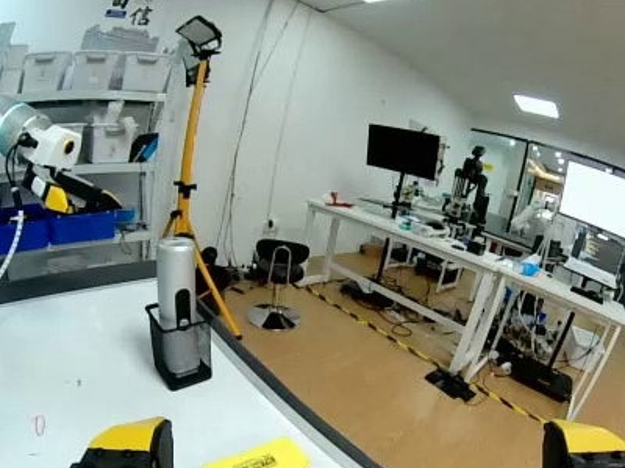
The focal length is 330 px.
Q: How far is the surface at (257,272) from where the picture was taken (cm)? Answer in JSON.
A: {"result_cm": 276.7}
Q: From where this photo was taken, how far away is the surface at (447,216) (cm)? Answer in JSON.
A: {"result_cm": 313.0}
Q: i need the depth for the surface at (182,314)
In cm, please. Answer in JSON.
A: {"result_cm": 38.5}
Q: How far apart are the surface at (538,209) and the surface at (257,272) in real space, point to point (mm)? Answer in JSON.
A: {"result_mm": 2465}
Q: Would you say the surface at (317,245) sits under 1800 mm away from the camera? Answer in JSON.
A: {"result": false}
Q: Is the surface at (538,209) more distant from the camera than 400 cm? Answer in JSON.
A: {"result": false}
